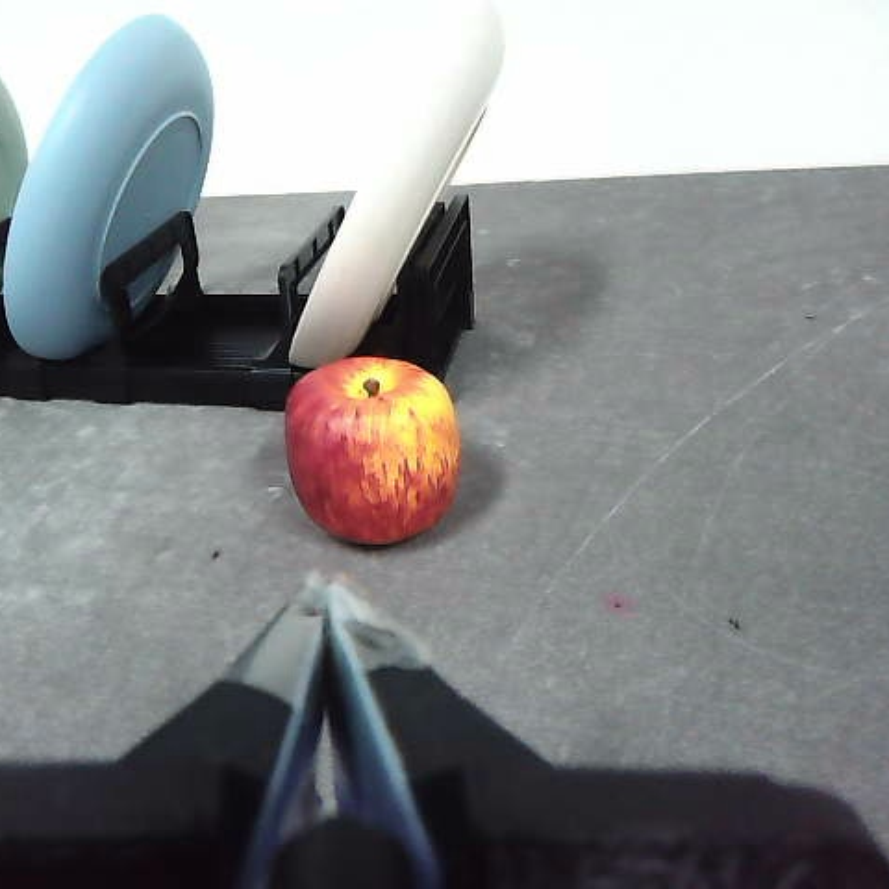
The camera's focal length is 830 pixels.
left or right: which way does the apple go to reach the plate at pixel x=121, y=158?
left

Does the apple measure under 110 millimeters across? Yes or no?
yes

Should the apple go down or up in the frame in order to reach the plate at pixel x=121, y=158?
up

